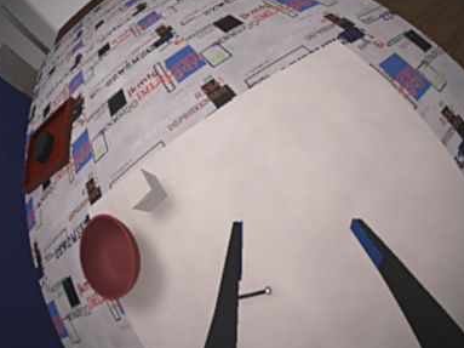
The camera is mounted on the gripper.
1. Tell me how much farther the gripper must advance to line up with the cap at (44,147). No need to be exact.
Approx. 15cm.
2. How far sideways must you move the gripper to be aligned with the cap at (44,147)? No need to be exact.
37cm left.
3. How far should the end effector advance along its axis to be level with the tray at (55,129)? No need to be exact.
Approx. 20cm.
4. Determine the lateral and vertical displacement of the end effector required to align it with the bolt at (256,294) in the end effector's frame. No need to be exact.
2cm left / 8cm down.
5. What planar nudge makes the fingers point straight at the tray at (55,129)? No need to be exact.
38cm left / 3cm up.
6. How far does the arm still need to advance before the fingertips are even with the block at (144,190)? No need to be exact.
Approx. 6cm.
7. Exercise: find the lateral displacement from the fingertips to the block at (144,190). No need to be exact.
12cm left.
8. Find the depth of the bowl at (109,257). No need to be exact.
Approx. 18cm.
